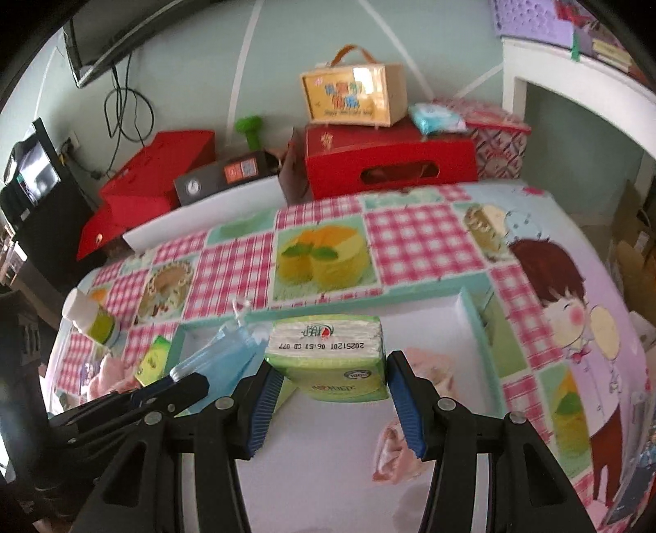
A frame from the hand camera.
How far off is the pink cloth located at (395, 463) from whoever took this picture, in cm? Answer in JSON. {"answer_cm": 13.2}
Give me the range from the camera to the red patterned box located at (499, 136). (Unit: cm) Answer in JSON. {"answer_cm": 38.6}
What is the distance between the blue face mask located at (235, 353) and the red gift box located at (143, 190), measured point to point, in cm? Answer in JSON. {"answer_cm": 43.1}
